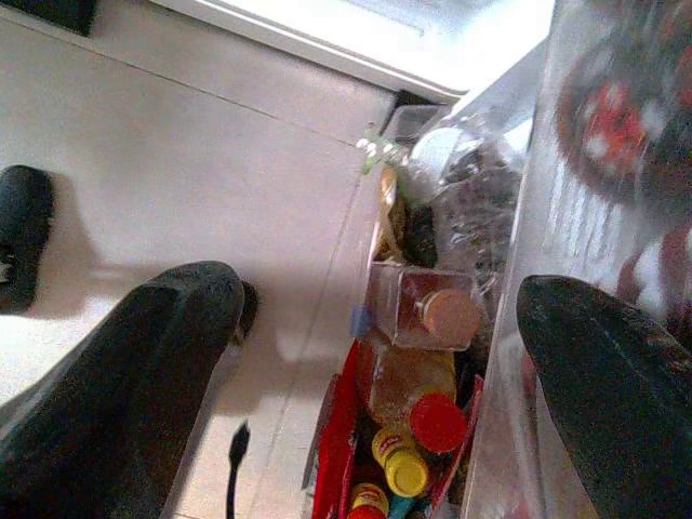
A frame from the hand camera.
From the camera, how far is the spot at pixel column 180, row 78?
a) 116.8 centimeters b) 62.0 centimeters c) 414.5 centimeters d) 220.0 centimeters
b
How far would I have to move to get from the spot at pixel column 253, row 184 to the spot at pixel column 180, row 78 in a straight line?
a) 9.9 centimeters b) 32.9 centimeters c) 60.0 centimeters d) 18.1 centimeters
d
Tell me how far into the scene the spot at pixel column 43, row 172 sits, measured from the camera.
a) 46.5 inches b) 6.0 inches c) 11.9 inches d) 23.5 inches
d
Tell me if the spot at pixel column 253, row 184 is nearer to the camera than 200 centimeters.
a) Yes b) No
a
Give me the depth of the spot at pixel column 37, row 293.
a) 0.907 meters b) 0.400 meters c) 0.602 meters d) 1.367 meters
c
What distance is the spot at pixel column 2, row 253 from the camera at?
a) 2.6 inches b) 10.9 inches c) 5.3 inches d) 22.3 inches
d
